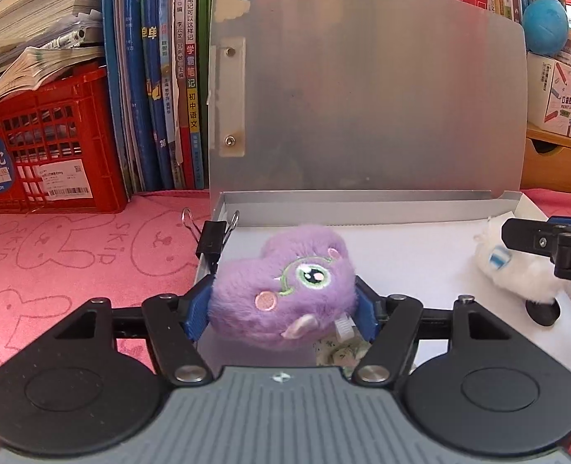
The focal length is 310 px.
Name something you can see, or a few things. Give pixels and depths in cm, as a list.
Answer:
- pink cloth (55, 263): 20.8 cm
- purple plush (284, 287): 12.6 cm

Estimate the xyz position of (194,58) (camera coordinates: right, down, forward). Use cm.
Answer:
(-7.8, -14.7, 22.6)

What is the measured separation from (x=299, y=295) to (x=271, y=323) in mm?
15

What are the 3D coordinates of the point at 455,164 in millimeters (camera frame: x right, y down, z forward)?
(160, -61, 256)

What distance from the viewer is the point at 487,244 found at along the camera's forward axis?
0.610ft

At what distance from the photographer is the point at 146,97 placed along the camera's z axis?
239 mm

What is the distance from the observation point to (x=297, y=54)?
222 mm

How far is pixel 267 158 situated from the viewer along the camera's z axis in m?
0.249

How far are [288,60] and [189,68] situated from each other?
0.280 feet

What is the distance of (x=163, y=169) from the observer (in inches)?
10.97

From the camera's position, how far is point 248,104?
23.3 cm

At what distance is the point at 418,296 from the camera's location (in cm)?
19.5

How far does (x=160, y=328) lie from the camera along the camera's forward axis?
81 millimetres

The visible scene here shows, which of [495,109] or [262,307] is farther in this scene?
[495,109]

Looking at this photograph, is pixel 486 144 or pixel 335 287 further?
pixel 486 144

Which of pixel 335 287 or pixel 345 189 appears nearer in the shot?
pixel 335 287

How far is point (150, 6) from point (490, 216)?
36.6 centimetres

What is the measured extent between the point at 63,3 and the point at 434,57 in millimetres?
324
